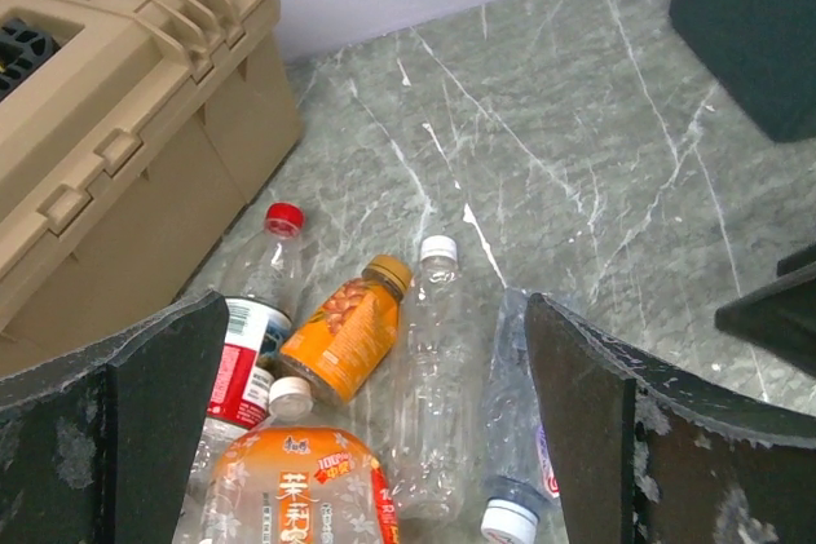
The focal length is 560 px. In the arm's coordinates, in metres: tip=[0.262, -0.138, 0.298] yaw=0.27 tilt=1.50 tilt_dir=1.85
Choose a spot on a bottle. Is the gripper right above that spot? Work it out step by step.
Bottle: pixel (433, 357)
Going straight down, the gripper lands at: (431, 489)
Error right in the image: about 0.003 m
Error up in the image: about 0.090 m
Image right, in the arm's axes = (cos(yaw), sin(yaw)) = (cos(0.27), sin(0.27)) = (0.964, 0.267)
Image up, in the arm's axes = (-sin(yaw), cos(yaw)) = (-0.267, 0.964)
Move = error right * image right + error up * image up = 0.003 * (0.964, 0.267) + 0.090 * (-0.267, 0.964) = (-0.021, 0.088) m
Goal = tip + move = (0.262, -0.138) + (-0.021, 0.088) = (0.241, -0.050) m
Length of the move = sqrt((-0.021)^2 + 0.088^2) = 0.090 m
Lined up (within 0.02 m)? 0.090 >= 0.02, so no
